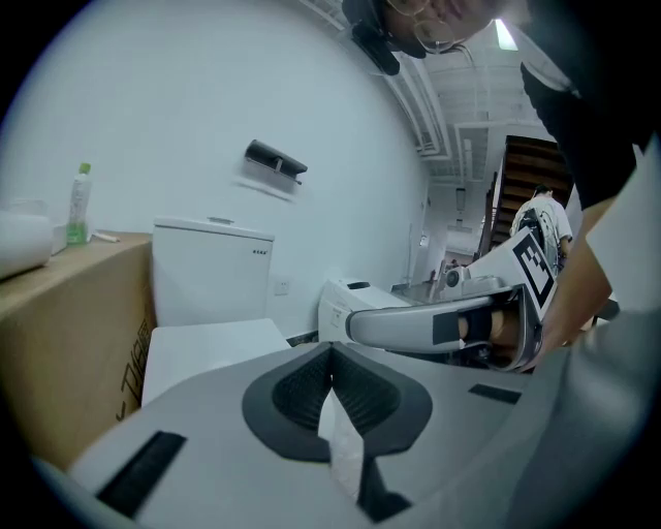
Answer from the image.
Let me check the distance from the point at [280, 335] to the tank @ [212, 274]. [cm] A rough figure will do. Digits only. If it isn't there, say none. 27
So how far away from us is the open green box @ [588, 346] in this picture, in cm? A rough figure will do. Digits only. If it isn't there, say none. none
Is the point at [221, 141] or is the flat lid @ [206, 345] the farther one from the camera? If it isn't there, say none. point at [221, 141]
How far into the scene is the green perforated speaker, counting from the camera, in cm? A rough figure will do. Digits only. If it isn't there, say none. none
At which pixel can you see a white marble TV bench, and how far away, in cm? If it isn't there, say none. none
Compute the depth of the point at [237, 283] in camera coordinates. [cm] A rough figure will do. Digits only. 44
